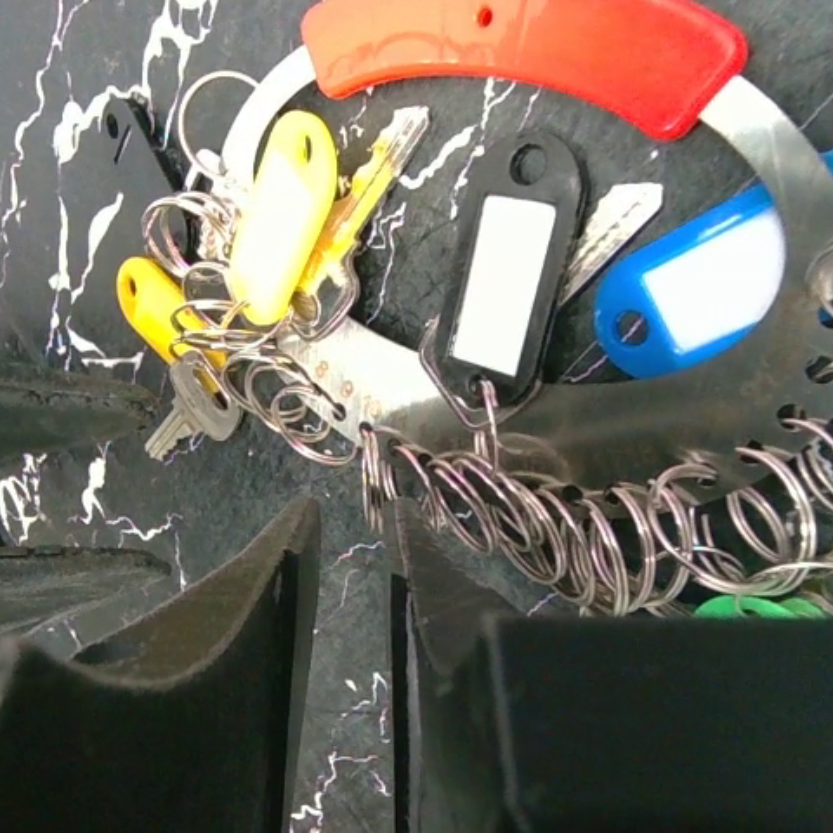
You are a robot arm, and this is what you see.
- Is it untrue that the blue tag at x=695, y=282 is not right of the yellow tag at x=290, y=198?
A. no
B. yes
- B
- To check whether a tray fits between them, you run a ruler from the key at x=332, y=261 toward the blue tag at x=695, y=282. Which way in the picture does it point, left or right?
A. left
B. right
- B
